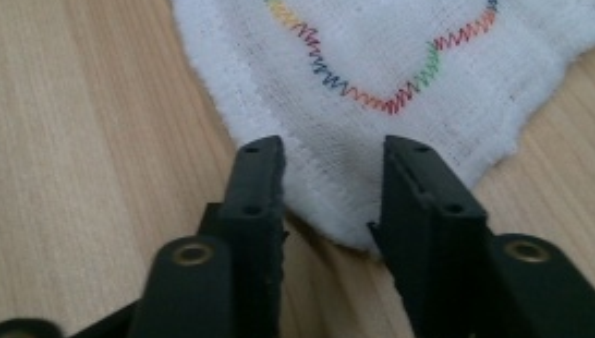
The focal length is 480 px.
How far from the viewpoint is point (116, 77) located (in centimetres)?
12.1

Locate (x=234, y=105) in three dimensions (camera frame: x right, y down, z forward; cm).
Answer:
(-1.4, -1.4, 10.3)

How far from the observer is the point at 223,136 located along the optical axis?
116 millimetres

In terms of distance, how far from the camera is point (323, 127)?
0.10 meters

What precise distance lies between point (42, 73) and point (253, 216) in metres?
0.08

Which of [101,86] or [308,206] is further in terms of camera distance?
[101,86]

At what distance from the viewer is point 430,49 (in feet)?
0.38

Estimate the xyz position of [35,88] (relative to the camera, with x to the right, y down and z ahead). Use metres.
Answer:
(-0.066, -0.021, 0.118)

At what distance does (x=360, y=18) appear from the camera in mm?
115

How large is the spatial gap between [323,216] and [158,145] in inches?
1.86

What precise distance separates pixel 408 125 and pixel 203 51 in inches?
2.07

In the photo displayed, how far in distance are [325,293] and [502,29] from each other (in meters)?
0.08

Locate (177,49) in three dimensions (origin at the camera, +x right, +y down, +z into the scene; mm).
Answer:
(-32, -32, 126)

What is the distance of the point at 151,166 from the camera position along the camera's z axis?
11.4 centimetres

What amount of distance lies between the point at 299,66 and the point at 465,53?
4.2 cm

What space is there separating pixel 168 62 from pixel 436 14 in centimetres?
7.1

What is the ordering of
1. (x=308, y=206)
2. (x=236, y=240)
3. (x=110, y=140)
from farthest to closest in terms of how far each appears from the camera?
(x=110, y=140) → (x=308, y=206) → (x=236, y=240)

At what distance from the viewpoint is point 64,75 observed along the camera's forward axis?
120 millimetres

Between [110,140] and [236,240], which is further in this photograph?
[110,140]

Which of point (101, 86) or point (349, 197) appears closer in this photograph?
point (349, 197)

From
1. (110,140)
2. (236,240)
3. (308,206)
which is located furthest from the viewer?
(110,140)

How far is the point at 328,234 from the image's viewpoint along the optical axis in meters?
0.10

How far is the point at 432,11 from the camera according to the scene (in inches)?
4.71
